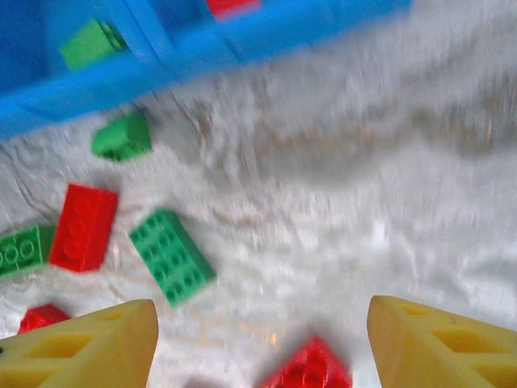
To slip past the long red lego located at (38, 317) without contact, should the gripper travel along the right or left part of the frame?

right

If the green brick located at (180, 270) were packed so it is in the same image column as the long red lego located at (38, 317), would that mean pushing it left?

yes

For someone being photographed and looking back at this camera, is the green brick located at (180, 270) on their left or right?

right

